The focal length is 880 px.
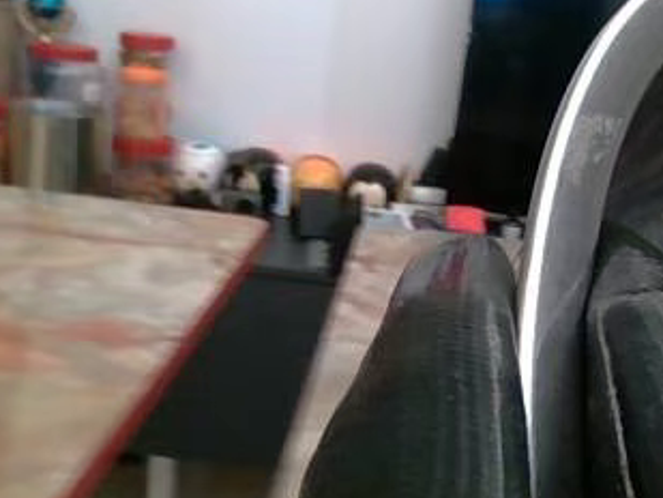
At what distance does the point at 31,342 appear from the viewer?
2.056ft

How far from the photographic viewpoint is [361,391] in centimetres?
6.9

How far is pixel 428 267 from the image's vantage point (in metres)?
0.082

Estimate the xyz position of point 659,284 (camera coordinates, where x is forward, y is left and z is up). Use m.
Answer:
(0.076, -0.030, -0.003)

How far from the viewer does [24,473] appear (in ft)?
1.546

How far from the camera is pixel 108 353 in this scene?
0.618 meters

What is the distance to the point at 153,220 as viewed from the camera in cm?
96.0

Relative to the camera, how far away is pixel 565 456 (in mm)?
72

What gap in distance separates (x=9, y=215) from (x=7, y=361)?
0.379 metres

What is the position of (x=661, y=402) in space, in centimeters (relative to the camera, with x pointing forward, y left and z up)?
(6.3, -2.5, -1.2)

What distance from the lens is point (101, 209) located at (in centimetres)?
97.7

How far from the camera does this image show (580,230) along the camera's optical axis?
0.271 ft

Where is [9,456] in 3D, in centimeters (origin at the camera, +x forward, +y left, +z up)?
(48.6, 16.4, -10.7)
